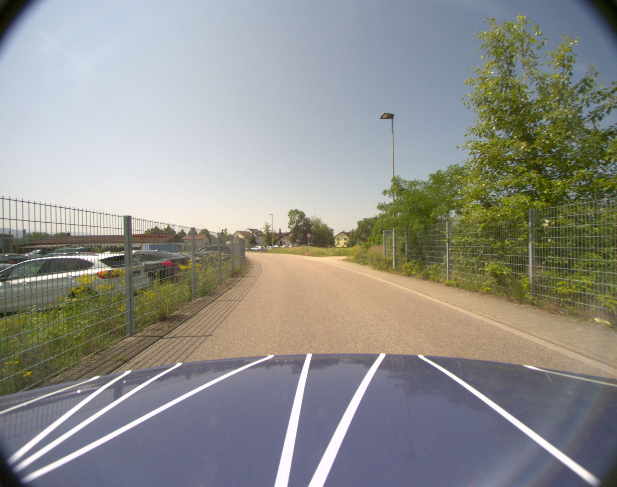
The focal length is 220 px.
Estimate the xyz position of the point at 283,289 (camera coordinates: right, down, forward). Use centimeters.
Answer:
(-97, 164, 812)

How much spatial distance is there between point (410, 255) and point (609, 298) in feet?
19.2

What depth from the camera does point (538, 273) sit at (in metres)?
5.24

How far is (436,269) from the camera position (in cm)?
827

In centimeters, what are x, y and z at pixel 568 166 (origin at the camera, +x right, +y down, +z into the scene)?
(577, -177, 484)

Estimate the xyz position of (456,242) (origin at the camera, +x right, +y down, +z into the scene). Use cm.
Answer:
(474, -11, 698)

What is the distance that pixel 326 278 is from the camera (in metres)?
10.5

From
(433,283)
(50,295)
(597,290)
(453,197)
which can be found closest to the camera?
(597,290)

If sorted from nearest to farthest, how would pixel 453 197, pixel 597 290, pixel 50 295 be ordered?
pixel 597 290 < pixel 50 295 < pixel 453 197

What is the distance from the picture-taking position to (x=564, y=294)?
14.0ft

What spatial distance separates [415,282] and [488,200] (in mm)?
3667

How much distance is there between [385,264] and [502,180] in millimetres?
6019

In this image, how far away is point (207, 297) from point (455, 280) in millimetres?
8085

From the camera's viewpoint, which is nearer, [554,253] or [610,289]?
[610,289]

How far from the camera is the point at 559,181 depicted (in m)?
5.60

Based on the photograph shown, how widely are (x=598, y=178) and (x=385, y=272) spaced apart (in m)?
6.95

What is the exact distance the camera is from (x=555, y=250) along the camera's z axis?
15.2 ft

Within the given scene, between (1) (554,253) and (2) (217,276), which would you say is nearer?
(1) (554,253)

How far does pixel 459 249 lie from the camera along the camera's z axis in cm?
689

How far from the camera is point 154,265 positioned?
4452mm

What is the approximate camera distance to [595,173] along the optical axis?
4817 millimetres

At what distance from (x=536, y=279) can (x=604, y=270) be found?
90cm

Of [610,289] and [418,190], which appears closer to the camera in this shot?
[610,289]
